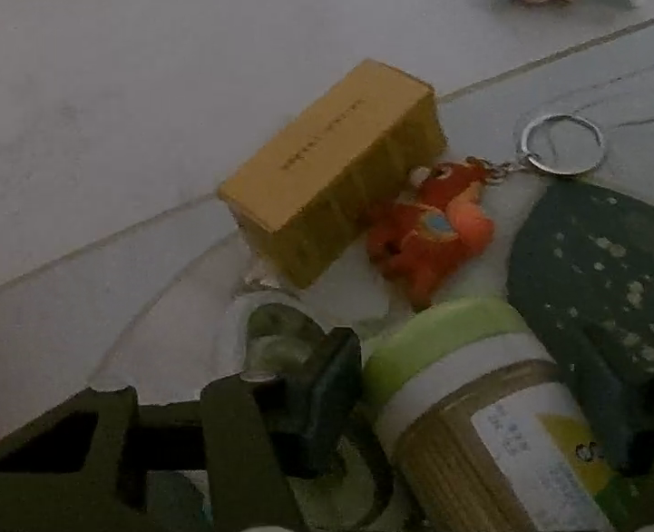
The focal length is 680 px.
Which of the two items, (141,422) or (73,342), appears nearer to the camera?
(141,422)

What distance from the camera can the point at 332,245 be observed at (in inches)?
8.34

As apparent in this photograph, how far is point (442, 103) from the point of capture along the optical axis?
245mm

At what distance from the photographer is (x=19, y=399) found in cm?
22.3

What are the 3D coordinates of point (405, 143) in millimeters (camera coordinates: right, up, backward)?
(24, 38, -211)

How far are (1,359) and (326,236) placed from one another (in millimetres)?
135

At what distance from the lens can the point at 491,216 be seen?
21.2 cm

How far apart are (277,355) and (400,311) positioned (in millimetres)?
45

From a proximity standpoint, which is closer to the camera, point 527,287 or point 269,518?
point 269,518

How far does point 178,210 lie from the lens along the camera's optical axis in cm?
25.0

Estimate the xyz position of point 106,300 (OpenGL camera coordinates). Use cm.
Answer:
(-8.0, -1.4, -23.7)

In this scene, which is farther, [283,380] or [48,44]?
[48,44]

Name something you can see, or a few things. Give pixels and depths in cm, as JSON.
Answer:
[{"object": "green-capped toothpick jar", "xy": [474, 410], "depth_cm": 12.2}, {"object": "desk", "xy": [111, 49], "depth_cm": 32.7}]

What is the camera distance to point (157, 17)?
0.331 metres

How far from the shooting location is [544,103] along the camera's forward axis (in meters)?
0.231

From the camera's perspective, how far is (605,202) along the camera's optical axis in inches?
7.96

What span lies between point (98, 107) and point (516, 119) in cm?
19.1

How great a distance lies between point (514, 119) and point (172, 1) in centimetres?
20.4
